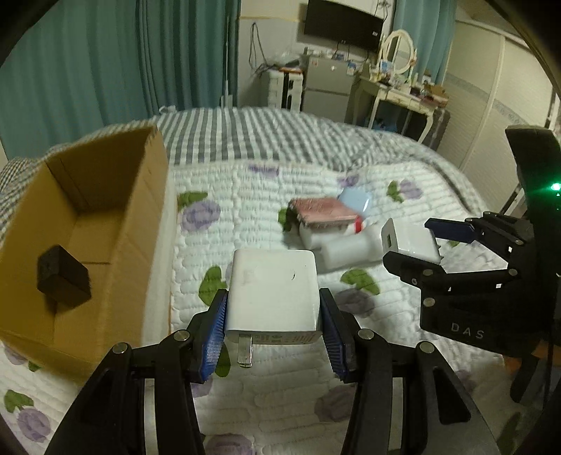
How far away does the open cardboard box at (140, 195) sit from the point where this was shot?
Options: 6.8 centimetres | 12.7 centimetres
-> 12.7 centimetres
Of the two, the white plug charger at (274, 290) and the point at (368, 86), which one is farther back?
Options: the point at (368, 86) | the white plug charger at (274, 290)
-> the point at (368, 86)
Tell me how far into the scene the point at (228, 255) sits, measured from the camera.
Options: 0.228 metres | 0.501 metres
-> 0.228 metres
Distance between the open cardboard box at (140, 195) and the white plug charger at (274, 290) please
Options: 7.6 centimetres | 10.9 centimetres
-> 10.9 centimetres
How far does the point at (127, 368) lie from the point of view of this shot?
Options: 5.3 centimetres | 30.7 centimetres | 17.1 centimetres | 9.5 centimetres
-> 5.3 centimetres
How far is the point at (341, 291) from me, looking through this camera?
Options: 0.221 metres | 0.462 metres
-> 0.221 metres
